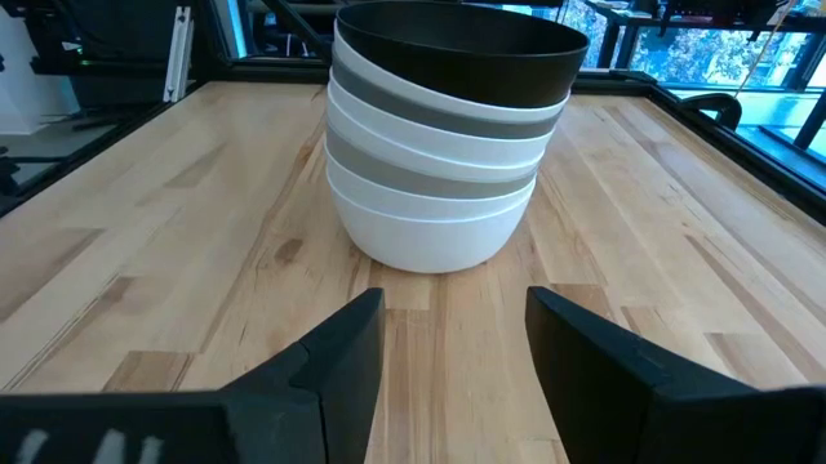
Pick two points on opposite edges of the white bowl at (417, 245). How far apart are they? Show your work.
Physical span ~ 11.8 cm
Opposite edges: (345, 226), (508, 236)
Span in the image = sqrt((508 - 345)**2 + (236 - 226)**2) = 163 px
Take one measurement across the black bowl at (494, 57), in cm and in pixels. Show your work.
Physical span ~ 13.4 cm
Opposite edges: (338, 27), (575, 72)
Span in the image = sqrt((575 - 338)**2 + (72 - 27)**2) = 241 px
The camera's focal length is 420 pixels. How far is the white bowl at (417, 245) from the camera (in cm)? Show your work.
Depth = focal length * physical span / span in the image = 420 * 11.8 / 163 = 30.4 cm
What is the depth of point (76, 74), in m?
0.70
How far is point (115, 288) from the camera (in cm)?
28.6
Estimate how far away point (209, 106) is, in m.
0.59
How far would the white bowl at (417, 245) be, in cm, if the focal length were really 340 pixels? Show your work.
Depth = focal length * physical span / span in the image = 340 * 11.8 / 163 = 24.6 cm
